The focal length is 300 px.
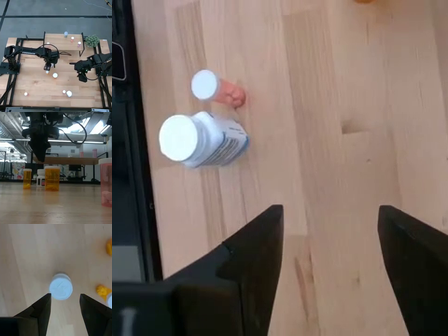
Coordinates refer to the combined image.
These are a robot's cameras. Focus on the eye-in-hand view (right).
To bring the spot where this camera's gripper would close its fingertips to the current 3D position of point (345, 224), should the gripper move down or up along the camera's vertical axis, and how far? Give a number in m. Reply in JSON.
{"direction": "down", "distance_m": 0.038}

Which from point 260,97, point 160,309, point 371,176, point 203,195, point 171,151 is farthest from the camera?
point 203,195

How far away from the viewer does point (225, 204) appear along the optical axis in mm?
343

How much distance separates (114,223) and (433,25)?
0.436 metres

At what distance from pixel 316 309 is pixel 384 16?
0.300 metres

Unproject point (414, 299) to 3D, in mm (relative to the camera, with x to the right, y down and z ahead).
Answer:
(35, 34, 75)

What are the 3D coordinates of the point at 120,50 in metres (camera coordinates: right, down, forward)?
(-0.183, -0.136, 0.362)

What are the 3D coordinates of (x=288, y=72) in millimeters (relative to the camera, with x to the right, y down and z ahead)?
(9, -99, 312)

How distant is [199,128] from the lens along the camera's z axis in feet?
0.853

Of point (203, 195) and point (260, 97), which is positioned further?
point (203, 195)

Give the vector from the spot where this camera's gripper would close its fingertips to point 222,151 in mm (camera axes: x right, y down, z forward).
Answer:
(-73, -34, 182)

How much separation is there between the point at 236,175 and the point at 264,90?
9.7cm

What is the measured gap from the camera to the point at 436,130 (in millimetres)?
266

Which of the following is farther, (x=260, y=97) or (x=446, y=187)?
(x=260, y=97)

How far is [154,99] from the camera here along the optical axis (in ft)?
1.219

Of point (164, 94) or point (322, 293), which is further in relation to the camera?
point (164, 94)

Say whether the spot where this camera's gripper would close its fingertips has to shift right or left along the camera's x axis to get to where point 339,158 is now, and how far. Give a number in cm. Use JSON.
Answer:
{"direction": "right", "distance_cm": 4.0}

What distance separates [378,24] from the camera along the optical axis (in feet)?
0.918

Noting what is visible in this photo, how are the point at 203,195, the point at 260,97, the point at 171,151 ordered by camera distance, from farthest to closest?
the point at 203,195
the point at 260,97
the point at 171,151

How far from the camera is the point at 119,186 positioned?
1.322ft

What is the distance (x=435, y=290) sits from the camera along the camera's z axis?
6.5 centimetres

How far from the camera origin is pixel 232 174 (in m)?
0.338

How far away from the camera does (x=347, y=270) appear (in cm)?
29.8

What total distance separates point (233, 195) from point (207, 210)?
3.8 centimetres

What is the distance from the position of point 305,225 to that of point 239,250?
9.71 inches

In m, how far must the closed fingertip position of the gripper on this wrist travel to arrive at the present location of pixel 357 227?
0.199

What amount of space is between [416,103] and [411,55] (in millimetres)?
45
